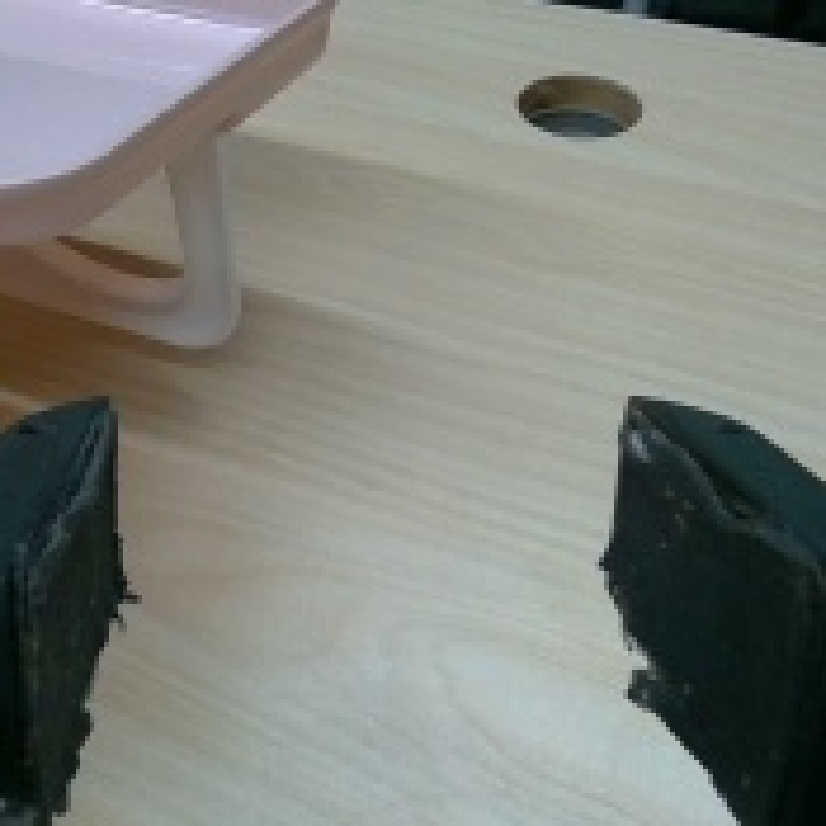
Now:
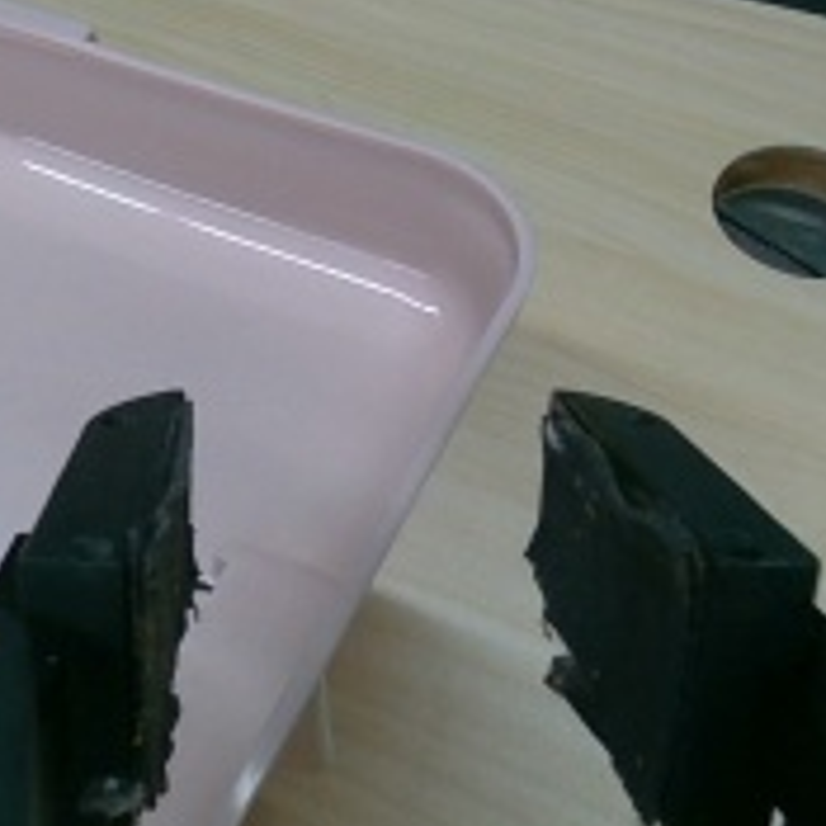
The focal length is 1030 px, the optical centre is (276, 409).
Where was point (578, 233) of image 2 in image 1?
[424, 121]
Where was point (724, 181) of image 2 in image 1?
[529, 99]
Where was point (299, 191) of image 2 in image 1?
out of view
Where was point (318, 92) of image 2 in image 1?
hidden
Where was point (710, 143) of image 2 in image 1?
[516, 74]
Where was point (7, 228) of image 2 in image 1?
[45, 24]
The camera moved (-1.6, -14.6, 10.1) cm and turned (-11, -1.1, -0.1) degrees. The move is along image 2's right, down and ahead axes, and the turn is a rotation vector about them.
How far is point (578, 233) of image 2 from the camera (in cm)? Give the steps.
Match in image 1: (424, 121)
Lens distortion: small
With the camera's turn undone = (424, 121) rotated by (11, 1.1, 0.1) degrees = (457, -108)
Disparity in y = -108 - 233 = -341 px
Pixels from centre = -108 - 409 = -517 px
Depth = (focal length * move down - pixels from centre * move ahead) / disparity = (1030 * (-14.6) - (-517) * 10.1) / (-341) = (-15038 - (-5221.7)) / (-341) = -9816.3 / (-341) = 28.8 cm
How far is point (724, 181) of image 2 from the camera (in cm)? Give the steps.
Match in image 1: (529, 99)
Lens distortion: small
With the camera's turn undone = (529, 99) rotated by (11, 1.1, 0.1) degrees = (573, -135)
Disparity in y = -135 - 181 = -316 px
Pixels from centre = -135 - 409 = -544 px
Depth = (focal length * move down - pixels from centre * move ahead) / disparity = (1030 * (-14.6) - (-544) * 10.1) / (-316) = (-15038 - (-5494.4)) / (-316) = -9543.6 / (-316) = 30.2 cm
